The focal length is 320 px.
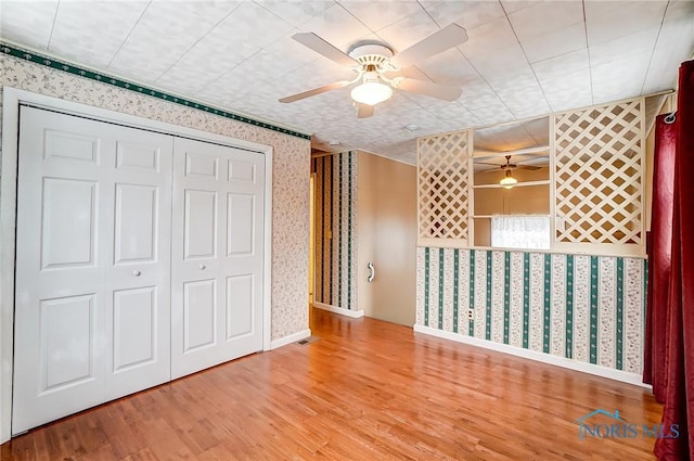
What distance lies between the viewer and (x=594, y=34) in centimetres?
179

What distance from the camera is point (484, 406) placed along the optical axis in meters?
2.34

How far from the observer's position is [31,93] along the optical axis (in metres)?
2.02

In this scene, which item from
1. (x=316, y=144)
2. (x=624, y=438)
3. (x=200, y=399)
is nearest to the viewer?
(x=624, y=438)

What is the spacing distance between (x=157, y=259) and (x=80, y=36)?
5.06 feet

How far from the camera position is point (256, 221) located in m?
3.26

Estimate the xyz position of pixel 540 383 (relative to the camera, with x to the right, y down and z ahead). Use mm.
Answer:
(1627, 1285, 2707)

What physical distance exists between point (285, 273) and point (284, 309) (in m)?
0.40

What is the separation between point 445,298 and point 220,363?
251 cm

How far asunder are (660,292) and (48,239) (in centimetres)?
422

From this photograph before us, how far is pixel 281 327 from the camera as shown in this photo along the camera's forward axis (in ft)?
11.6

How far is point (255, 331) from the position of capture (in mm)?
3297

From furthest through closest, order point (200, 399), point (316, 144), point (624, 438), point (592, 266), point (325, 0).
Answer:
point (316, 144)
point (592, 266)
point (200, 399)
point (624, 438)
point (325, 0)

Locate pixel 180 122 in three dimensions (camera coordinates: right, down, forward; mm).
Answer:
(-1394, -908, 2697)

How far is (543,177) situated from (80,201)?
6095mm

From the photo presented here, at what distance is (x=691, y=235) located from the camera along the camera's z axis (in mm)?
1520

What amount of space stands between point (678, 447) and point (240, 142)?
12.1ft

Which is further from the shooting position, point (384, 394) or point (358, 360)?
point (358, 360)

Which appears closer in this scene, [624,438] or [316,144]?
[624,438]

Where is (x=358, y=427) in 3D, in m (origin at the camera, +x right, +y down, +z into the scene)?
(0.07, 1.28, 2.09)

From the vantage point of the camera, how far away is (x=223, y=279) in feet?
9.96

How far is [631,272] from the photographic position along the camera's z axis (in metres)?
2.73

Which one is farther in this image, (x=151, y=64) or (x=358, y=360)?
(x=358, y=360)
